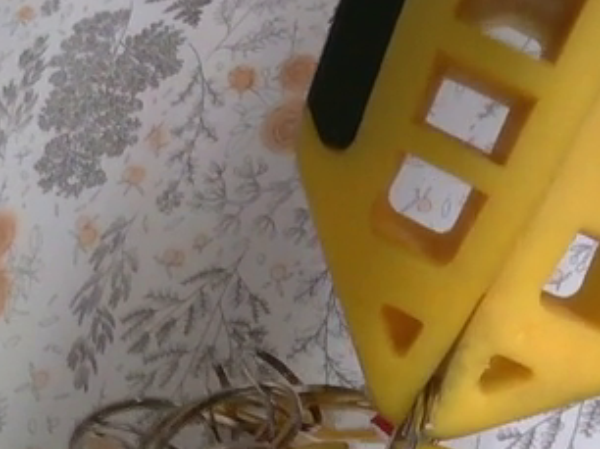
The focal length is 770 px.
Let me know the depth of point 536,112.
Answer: 7.0 centimetres
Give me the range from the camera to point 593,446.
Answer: 34.5 centimetres
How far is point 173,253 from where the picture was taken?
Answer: 45.8 centimetres
